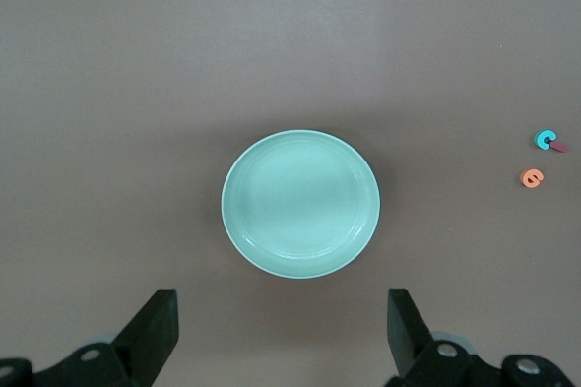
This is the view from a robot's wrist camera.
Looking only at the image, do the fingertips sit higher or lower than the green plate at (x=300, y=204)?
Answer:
In the image, the fingertips appear lower than the green plate at (x=300, y=204).
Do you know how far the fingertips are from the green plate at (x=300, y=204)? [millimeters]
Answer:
Looks like 330 mm.
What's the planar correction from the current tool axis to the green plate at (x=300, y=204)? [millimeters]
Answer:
Shift 1 mm right and 30 mm down.
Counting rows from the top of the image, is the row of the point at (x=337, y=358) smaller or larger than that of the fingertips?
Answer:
The row number is larger for the point at (x=337, y=358).
